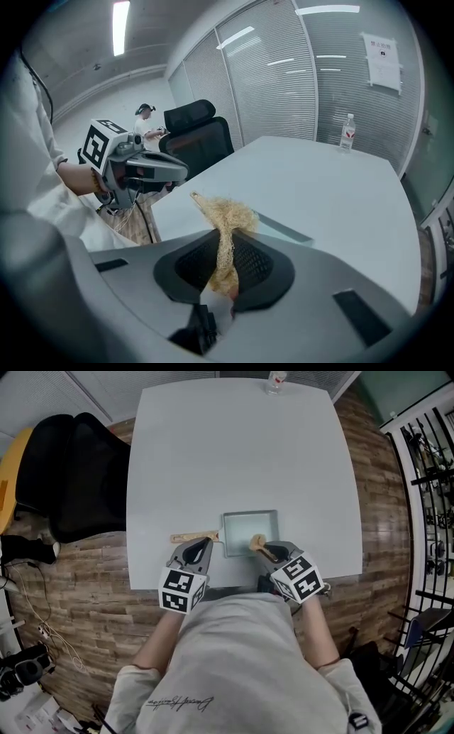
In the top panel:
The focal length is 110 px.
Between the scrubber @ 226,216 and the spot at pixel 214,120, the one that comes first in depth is the scrubber @ 226,216.
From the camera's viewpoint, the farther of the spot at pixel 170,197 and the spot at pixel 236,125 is the spot at pixel 236,125.
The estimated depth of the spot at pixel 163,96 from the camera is 210.9 centimetres.
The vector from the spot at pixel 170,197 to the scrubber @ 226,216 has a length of 43.1 centimetres.
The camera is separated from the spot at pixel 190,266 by 5.7 centimetres.
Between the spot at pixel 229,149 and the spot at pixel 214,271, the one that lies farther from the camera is the spot at pixel 229,149.
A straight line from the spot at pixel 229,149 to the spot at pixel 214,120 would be 23.2 centimetres long.
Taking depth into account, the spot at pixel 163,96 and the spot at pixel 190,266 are 346.1 centimetres apart.
